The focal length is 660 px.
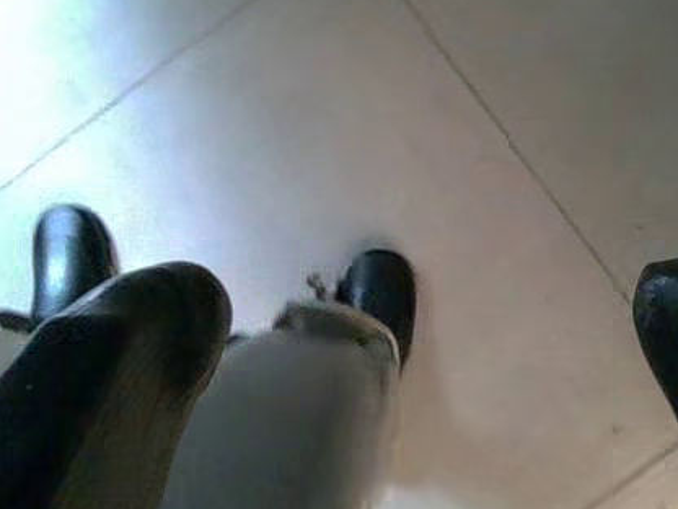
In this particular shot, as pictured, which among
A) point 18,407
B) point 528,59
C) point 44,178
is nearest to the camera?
point 18,407

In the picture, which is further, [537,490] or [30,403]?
[537,490]

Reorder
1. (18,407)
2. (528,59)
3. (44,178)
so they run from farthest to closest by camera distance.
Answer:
(44,178) > (528,59) > (18,407)

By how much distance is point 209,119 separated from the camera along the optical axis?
0.632m

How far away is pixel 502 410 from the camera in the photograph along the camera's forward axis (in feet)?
2.022

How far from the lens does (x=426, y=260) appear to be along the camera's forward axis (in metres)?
0.614

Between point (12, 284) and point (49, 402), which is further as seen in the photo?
point (12, 284)

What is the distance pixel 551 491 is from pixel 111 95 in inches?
22.20

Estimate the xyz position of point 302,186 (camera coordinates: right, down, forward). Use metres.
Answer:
(-0.033, -0.064, 0.623)

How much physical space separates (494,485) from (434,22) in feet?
1.440

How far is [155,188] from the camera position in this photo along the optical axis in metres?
0.645

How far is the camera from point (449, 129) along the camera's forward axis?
599 millimetres

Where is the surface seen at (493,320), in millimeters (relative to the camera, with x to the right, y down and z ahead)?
(145, 62, 610)

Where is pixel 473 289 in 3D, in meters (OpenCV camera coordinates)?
(0.126, 0.033, 0.610)

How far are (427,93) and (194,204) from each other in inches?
9.63

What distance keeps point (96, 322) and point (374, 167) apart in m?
0.545

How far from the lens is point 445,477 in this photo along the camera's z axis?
2.069ft

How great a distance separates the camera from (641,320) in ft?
0.316

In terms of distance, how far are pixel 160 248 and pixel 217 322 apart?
566 mm

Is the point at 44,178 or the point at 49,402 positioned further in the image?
the point at 44,178

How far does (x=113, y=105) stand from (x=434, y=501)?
48.7cm

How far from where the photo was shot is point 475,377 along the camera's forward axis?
61.7cm

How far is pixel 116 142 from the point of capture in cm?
64.8
